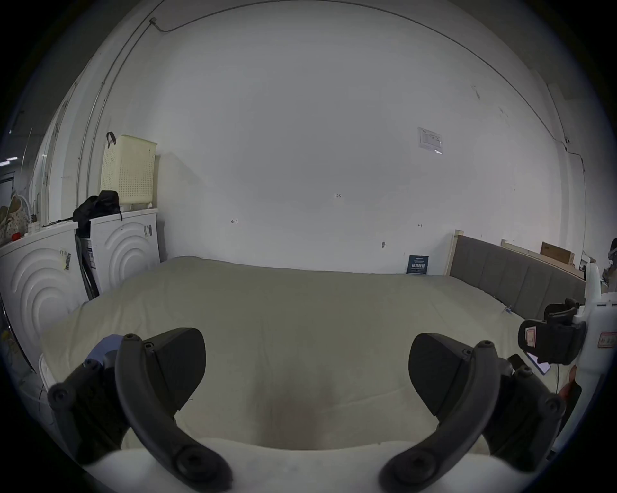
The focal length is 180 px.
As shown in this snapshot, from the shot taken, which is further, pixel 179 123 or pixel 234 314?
pixel 179 123

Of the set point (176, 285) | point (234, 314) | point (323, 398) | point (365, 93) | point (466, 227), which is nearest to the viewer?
point (323, 398)

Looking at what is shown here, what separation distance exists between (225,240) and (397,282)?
1101mm

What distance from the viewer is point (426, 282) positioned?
0.942 m

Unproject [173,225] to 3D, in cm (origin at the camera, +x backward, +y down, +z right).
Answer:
(-109.4, -16.2, -99.6)

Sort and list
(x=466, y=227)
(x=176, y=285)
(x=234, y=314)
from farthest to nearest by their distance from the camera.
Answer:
(x=466, y=227), (x=176, y=285), (x=234, y=314)

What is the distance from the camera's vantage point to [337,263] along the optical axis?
1157 millimetres

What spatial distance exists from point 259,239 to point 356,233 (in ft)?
2.013

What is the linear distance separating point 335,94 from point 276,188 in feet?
2.460

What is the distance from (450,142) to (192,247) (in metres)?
2.082

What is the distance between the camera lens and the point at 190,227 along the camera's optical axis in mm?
1098

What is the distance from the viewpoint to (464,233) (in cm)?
111.5

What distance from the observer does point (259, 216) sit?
1088mm

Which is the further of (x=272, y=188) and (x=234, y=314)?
(x=272, y=188)

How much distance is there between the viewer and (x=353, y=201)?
1.073 metres

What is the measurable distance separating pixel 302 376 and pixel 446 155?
156.8cm

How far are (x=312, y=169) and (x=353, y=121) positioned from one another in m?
0.428

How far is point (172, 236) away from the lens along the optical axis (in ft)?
3.653

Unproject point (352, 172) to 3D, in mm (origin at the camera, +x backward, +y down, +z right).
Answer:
(-1031, -454, 264)

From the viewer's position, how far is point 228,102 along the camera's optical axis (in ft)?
2.934

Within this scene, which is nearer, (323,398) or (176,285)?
(323,398)

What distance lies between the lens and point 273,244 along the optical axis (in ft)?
3.698

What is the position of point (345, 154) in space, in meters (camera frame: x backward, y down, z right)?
(-1.004, -0.565, 0.225)
